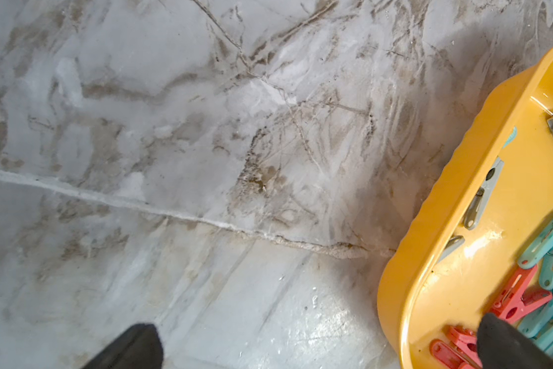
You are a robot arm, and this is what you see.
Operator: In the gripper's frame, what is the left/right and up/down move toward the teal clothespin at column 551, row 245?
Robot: 178 millimeters to the right / 92 millimeters down
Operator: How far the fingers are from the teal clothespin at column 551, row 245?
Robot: Approximately 241 millimeters
